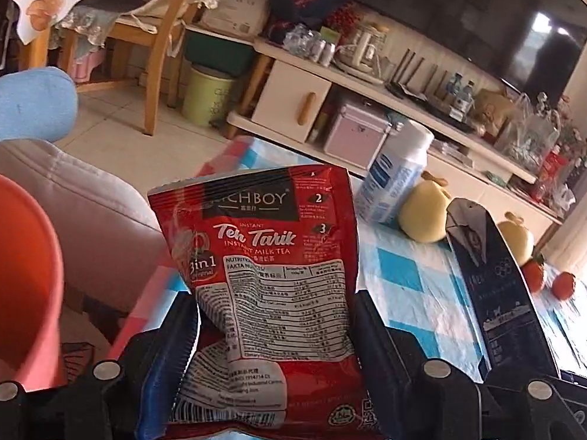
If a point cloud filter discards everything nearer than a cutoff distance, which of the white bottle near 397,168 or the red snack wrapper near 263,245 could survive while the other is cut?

The white bottle.

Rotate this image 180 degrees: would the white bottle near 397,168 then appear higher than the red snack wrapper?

No.

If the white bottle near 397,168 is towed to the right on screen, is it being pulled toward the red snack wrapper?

No.

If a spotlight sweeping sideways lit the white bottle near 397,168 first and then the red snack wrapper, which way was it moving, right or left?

Left.

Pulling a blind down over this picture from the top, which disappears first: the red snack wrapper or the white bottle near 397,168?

The white bottle.

